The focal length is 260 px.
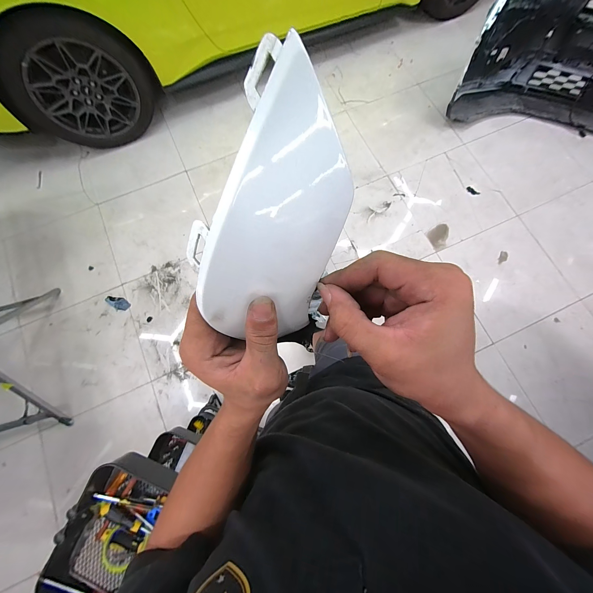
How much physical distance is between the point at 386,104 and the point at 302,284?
2.31m

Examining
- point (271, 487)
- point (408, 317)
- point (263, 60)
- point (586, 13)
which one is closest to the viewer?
point (263, 60)

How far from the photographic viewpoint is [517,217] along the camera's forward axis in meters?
1.64

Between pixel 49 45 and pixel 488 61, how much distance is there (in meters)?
2.47

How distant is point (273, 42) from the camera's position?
0.11 metres

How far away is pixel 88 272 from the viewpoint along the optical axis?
1588mm

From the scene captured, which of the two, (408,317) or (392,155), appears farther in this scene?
(392,155)

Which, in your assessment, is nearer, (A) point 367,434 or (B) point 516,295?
(A) point 367,434

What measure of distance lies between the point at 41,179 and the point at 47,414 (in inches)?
59.41

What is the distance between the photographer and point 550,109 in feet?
6.07

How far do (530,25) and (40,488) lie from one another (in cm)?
394.2

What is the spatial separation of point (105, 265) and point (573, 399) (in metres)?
2.82

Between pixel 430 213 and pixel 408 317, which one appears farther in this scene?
pixel 430 213

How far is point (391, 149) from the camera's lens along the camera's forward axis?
5.852 feet

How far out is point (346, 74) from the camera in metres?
1.93

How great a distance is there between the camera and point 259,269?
0.507ft

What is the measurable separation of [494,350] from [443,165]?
1.23m

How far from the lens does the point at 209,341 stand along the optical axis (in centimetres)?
17.6

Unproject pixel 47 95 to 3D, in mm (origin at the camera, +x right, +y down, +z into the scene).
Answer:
(-1324, -1070, 1360)

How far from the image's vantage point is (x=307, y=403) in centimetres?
39.2

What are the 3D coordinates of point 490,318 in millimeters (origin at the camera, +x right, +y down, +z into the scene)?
(1143, 131, 1511)

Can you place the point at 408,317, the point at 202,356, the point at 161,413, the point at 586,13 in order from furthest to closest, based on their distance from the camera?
the point at 586,13 → the point at 161,413 → the point at 202,356 → the point at 408,317

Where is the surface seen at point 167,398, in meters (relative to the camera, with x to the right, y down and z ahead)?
(-0.709, 0.559, 1.405)
